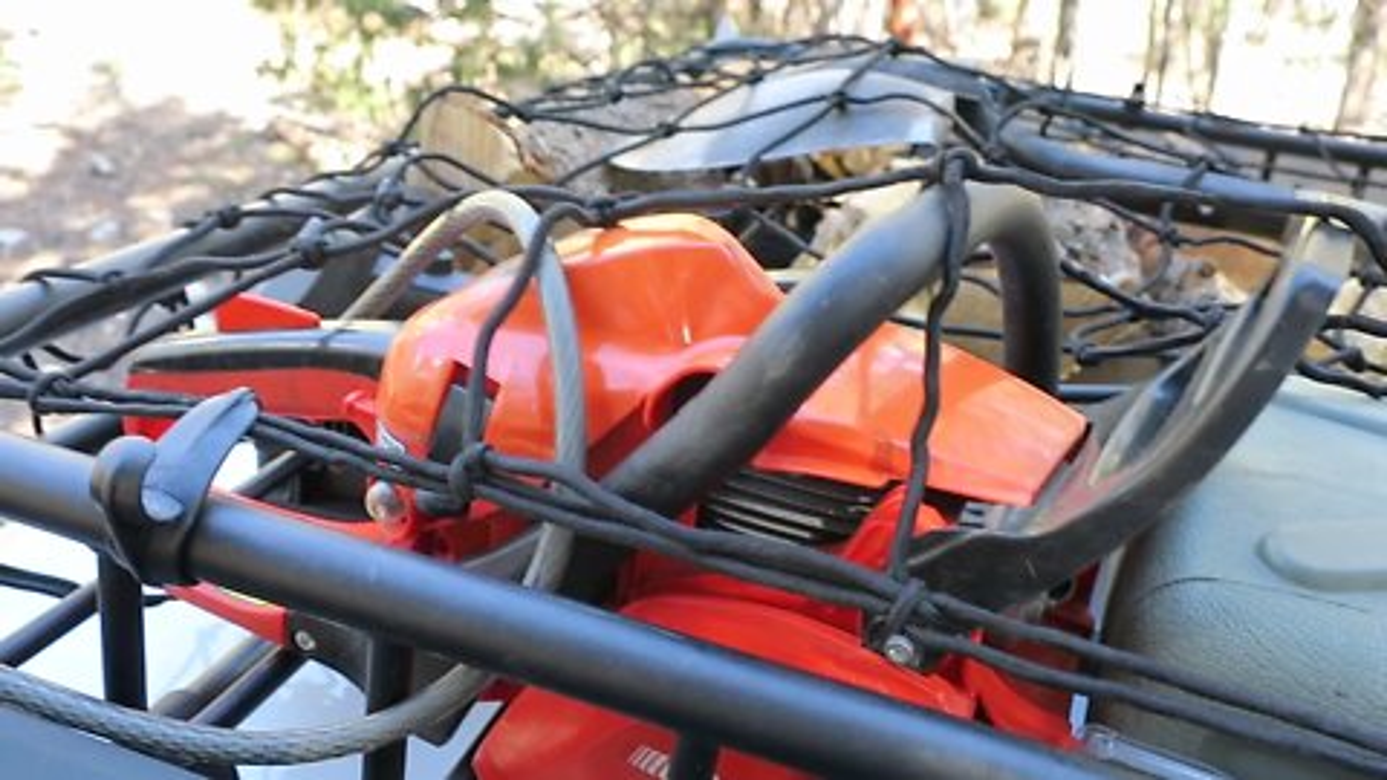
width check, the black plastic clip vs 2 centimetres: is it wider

yes

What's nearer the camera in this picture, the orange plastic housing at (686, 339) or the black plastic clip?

the black plastic clip

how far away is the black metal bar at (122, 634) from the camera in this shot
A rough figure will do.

74 centimetres

